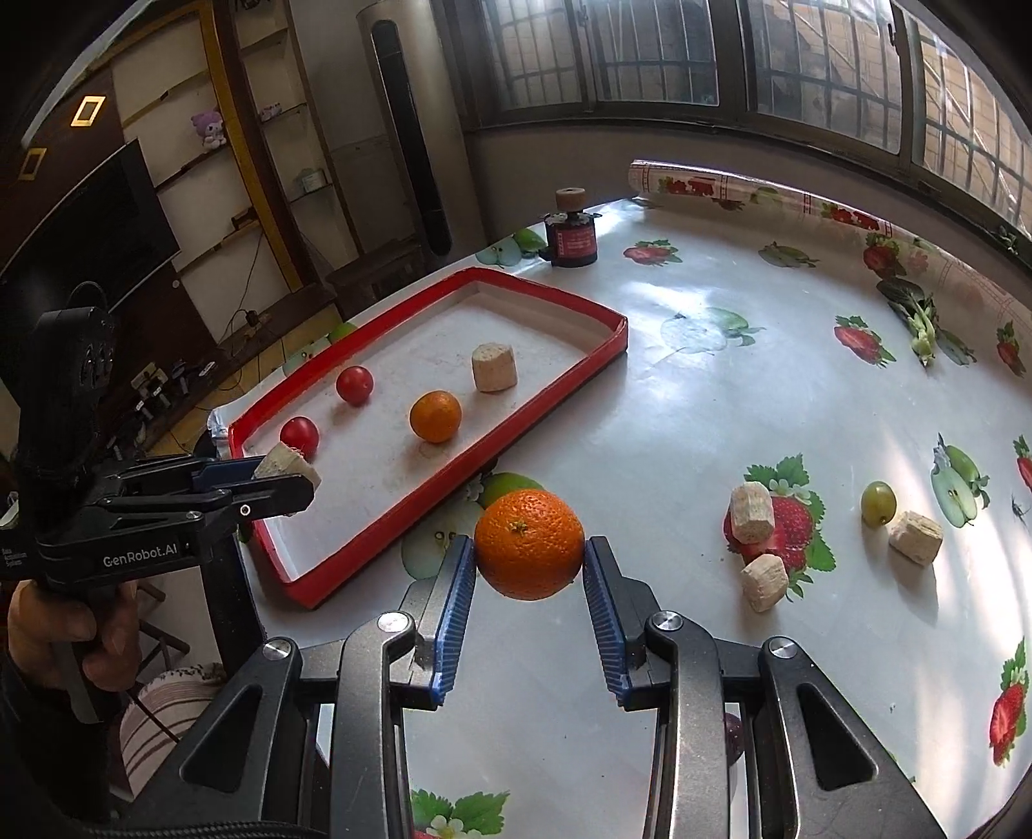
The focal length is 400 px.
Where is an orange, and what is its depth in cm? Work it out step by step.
Position in the image: (528, 540)
Edge pixels: (498, 499), (559, 590)
Apparent size = sqrt((559 - 498)^2 + (590 - 499)^2) = 110 px
Physical size ≈ 3.5 cm
Depth = focal length * physical size / apparent size = 400 * 3.5 / 110 = 12.7 cm
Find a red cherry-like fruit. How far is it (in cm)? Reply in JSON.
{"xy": [298, 432], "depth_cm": 26.3}
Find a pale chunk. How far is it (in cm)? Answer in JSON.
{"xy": [750, 499], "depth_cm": 18.1}
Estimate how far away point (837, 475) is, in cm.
20.1
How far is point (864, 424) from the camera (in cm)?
21.9
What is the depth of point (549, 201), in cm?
165.9
